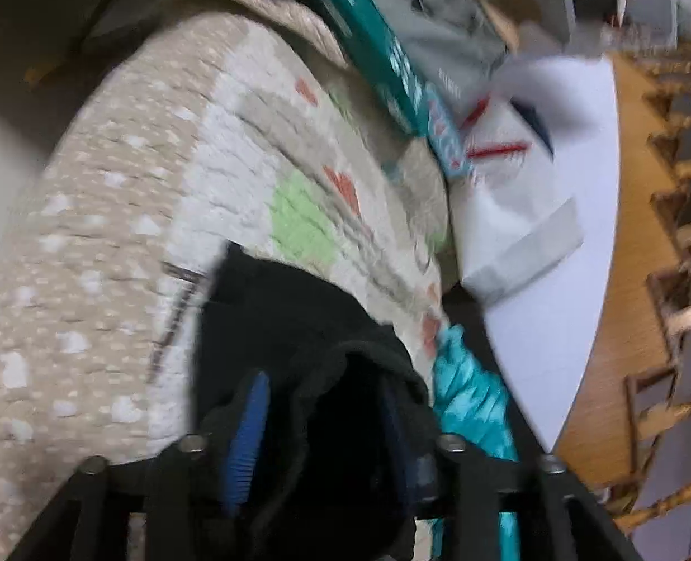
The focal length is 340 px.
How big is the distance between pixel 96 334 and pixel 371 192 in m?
0.394

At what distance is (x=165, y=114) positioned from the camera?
17.6cm

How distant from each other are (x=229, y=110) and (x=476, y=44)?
69.8cm

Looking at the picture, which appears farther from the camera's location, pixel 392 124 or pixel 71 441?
pixel 392 124

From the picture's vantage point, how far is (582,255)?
0.821 meters

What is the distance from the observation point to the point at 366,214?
1.368 feet

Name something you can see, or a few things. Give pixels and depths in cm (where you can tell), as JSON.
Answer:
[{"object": "black pants", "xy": [281, 325]}, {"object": "teal star-patterned garment", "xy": [471, 403], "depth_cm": 50.9}, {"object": "quilted cream blanket", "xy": [113, 247], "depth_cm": 13.5}, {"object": "teal box", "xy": [382, 57], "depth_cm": 40.3}]

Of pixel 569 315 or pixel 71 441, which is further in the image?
pixel 569 315

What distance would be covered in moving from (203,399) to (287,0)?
41.5 cm

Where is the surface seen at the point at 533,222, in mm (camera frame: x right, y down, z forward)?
(411, -128, 664)

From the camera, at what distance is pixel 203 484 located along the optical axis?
0.202ft

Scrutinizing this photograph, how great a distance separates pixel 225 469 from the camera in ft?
0.216

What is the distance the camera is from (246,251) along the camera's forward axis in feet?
0.648

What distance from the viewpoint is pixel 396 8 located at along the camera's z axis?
529 mm

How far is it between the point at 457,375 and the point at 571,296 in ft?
1.703

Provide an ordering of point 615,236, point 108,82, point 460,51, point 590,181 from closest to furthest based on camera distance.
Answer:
1. point 108,82
2. point 460,51
3. point 615,236
4. point 590,181

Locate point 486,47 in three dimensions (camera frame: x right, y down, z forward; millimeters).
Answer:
(341, -547, 624)

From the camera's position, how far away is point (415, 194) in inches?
25.86
